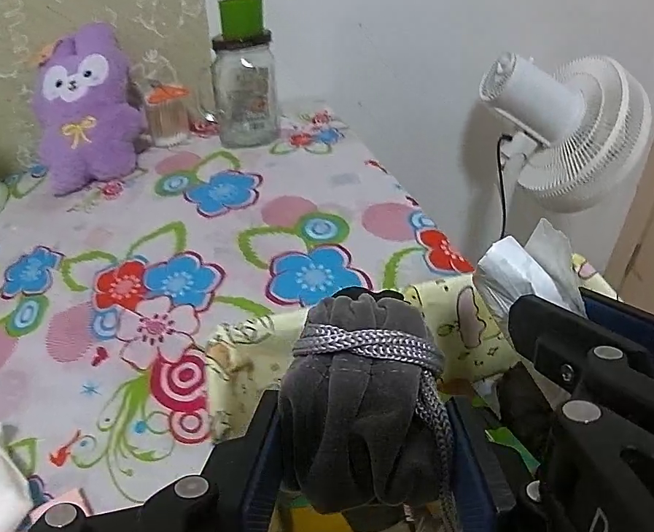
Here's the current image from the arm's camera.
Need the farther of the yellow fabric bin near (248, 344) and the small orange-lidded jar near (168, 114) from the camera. small orange-lidded jar
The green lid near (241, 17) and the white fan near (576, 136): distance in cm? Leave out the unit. 51.0
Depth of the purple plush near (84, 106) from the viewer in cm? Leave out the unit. 45.8
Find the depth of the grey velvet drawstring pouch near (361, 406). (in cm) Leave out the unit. 10.2
